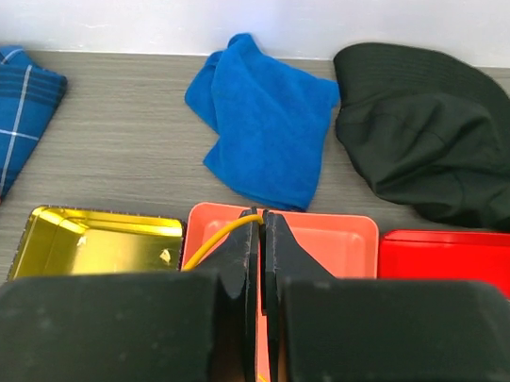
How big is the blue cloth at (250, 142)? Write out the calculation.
Real size ≈ 15.8 cm
Opposite edges: (227, 184), (292, 67)
Size in the image = √((292 - 227)² + (184 - 67)²) = 134 px
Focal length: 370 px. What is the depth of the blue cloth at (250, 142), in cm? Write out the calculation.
Depth = focal length × real size / size in the image = 370 × 15.8 / 134 = 43.6 cm
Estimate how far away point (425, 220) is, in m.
0.40
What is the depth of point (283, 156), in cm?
41.5
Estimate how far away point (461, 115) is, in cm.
37.2
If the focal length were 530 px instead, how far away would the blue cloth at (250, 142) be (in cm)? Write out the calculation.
Depth = focal length × real size / size in the image = 530 × 15.8 / 134 = 62.5 cm
